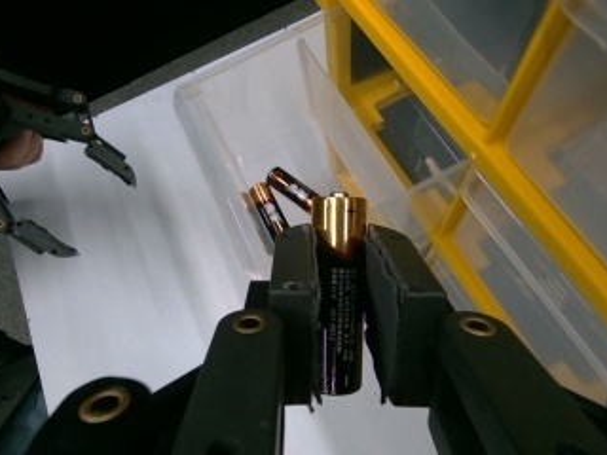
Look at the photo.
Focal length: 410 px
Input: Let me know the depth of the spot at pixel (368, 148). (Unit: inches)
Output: The depth is 8.4 in.
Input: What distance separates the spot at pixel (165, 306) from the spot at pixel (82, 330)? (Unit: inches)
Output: Somewhere around 3.2 in.
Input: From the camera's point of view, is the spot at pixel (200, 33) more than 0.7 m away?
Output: Yes
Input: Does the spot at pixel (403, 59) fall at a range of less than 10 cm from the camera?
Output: No
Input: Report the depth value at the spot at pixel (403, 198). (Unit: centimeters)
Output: Close to 18.7 cm.
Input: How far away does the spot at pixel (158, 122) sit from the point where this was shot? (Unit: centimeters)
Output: The camera is 47.0 cm from the spot at pixel (158, 122).
